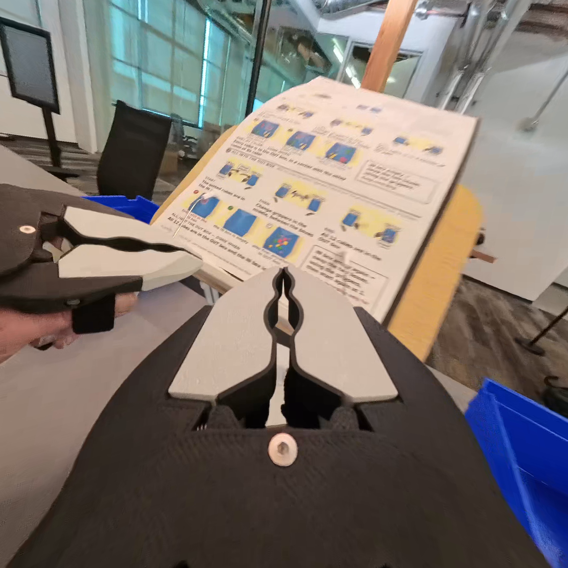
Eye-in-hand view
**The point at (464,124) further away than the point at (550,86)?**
No.

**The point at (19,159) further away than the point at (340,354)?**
Yes.

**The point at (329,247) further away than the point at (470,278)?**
No.

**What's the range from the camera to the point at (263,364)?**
2.8 inches.

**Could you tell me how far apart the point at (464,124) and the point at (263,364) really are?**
18.0 inches.

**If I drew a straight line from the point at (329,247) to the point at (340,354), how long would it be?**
7.4 inches.

